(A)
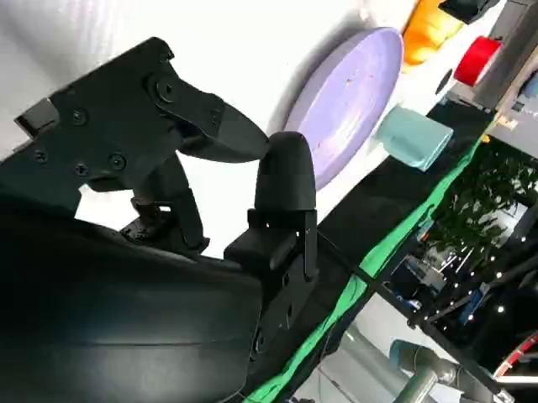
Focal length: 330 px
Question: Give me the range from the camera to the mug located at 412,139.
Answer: 51.2 cm.

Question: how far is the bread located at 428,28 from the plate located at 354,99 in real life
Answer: 11.6 cm.

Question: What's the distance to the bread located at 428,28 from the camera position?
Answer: 37.0 cm.

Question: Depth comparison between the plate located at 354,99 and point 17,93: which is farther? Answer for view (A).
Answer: The plate located at 354,99.

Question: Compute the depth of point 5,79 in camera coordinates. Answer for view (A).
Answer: 12.8 cm.

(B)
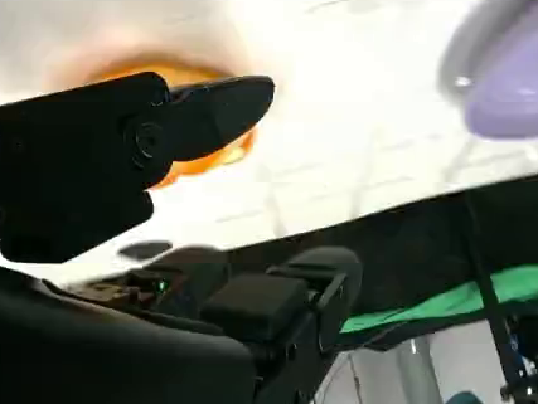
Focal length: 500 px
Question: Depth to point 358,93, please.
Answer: 30.2 cm.

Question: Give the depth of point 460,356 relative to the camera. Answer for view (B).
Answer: 162.6 cm.

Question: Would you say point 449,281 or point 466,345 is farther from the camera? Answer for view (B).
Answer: Point 466,345.

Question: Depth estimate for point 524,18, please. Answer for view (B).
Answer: 23.5 cm.

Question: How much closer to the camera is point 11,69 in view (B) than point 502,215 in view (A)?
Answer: 377.0 cm.

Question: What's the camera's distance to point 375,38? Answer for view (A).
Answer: 31.2 cm.

